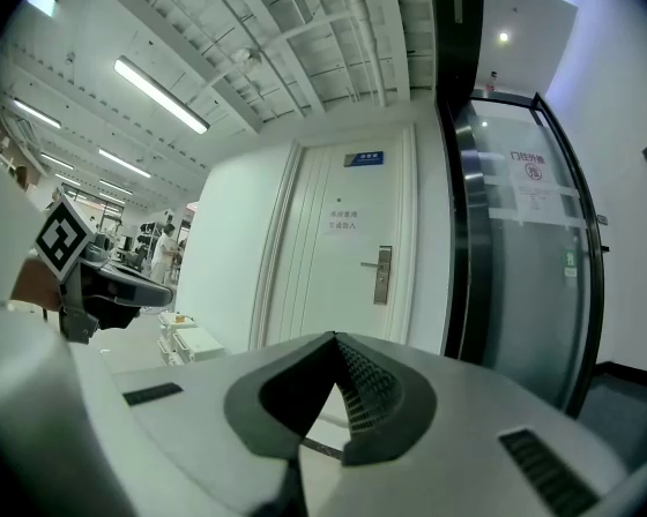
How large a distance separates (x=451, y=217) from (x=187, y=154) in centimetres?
398.2

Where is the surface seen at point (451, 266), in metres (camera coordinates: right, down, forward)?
(0.673, 0.045, 0.792)

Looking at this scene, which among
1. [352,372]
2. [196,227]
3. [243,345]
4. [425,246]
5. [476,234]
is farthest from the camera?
[196,227]

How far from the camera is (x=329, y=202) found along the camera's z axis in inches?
48.22

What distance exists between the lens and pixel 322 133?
1.391m

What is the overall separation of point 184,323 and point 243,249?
0.943 m

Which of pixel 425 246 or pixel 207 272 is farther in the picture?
pixel 207 272

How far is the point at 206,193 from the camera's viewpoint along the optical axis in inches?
76.30

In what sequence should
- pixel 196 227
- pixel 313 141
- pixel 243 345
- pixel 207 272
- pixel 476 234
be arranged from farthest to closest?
pixel 196 227 > pixel 207 272 > pixel 313 141 > pixel 243 345 > pixel 476 234

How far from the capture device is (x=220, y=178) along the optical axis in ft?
6.169

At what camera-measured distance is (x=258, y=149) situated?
1710mm

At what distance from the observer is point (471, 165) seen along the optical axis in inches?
26.89

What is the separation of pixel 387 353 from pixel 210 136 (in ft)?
10.751

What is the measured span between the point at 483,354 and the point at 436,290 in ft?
1.300

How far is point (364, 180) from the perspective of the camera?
1.154 meters

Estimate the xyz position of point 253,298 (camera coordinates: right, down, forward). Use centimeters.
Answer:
(-52.6, 30.0, 126.3)

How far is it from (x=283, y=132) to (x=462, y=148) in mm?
1702

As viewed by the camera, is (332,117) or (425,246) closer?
(425,246)

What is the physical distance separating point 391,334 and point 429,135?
4.591ft

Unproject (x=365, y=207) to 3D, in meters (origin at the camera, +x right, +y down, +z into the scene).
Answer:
(0.279, -0.343, 1.110)

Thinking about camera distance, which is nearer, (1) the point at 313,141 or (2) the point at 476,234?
(2) the point at 476,234

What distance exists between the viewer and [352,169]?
1.212 meters

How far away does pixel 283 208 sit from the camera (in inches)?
52.95
